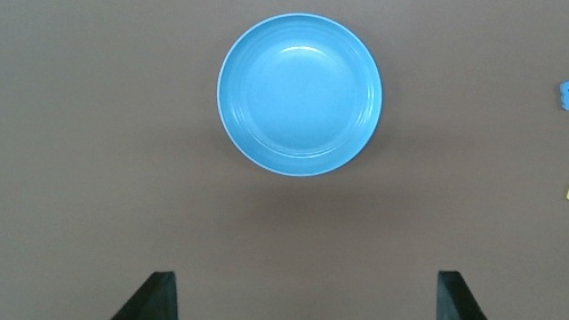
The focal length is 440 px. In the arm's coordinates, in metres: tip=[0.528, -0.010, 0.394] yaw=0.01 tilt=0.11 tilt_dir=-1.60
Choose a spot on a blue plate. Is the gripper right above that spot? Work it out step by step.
Blue plate: pixel (301, 94)
Spot straight below the gripper: (328, 100)
Gap right in the image ≈ -0.034 m
Gap up in the image ≈ 0.008 m
Image right, in the arm's axes = (cos(yaw), sin(yaw)) = (cos(0.01), sin(0.01)) = (1.000, 0.010)
Image up, in the arm's axes = (-sin(yaw), cos(yaw)) = (-0.010, 1.000)
Move = gap right * image right + gap up * image up = -0.034 * (1.000, 0.010) + 0.008 * (-0.010, 1.000) = (-0.034, 0.008) m
New position = tip + move = (0.528, -0.010) + (-0.034, 0.008) = (0.494, -0.002) m
Distance to move = sqrt((-0.034)^2 + 0.008^2) = 0.035 m
Lined up (within 0.02 m)? 0.035 >= 0.02, so no
